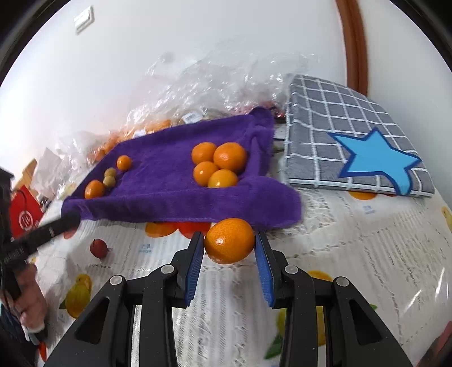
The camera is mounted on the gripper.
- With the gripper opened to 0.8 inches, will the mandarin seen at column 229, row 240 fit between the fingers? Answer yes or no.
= no
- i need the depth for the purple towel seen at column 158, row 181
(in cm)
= 25.1
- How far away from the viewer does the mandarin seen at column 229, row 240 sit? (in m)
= 0.107
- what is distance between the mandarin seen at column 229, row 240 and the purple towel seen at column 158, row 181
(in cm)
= 18.5
